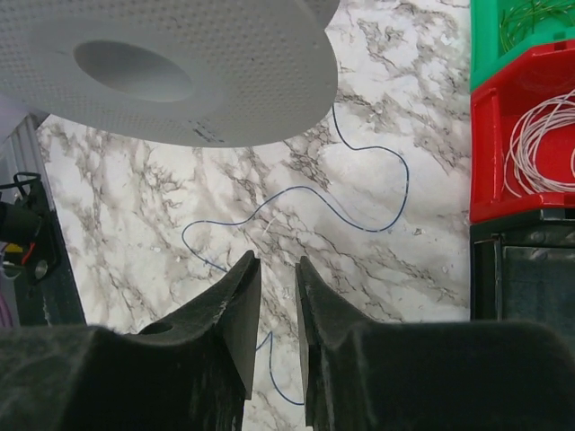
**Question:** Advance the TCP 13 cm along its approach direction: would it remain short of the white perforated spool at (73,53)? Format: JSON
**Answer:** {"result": false}

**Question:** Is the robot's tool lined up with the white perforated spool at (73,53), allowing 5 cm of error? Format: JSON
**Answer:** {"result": false}

